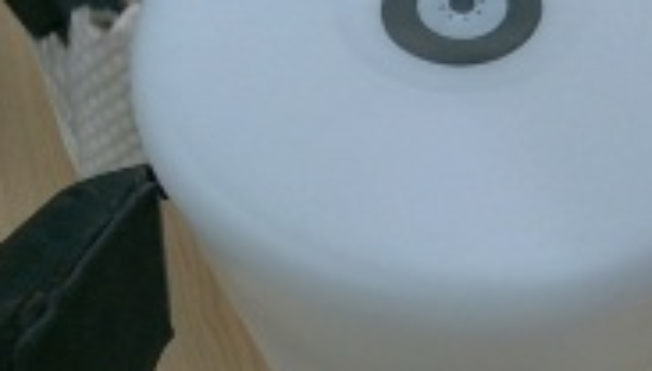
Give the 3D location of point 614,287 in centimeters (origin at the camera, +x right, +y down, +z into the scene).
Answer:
(2.4, 0.9, 6.4)

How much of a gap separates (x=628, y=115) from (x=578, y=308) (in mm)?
18

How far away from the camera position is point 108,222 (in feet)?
0.26

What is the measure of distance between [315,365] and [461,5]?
2.09 inches

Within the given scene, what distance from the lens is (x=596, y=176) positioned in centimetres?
6.6

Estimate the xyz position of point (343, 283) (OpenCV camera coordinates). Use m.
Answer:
(0.002, 0.008, 0.066)

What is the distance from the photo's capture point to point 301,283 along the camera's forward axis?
67 millimetres

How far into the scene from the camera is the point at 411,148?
0.225ft

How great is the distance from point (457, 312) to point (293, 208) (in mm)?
16

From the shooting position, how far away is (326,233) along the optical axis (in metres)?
0.07

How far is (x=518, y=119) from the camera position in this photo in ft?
0.23

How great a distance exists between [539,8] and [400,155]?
2.2 cm

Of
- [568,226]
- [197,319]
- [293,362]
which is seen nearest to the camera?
[568,226]

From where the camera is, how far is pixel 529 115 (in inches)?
2.72

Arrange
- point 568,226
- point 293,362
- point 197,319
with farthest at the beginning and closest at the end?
point 197,319, point 293,362, point 568,226

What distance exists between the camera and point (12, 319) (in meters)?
0.07

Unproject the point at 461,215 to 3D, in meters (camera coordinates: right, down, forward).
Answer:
(0.012, 0.003, 0.066)

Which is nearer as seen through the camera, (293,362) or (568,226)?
(568,226)

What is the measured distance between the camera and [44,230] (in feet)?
0.26

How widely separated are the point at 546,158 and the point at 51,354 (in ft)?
0.15

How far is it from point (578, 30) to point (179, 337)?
156 millimetres

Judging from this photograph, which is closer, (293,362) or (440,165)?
(440,165)

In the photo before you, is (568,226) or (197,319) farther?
(197,319)
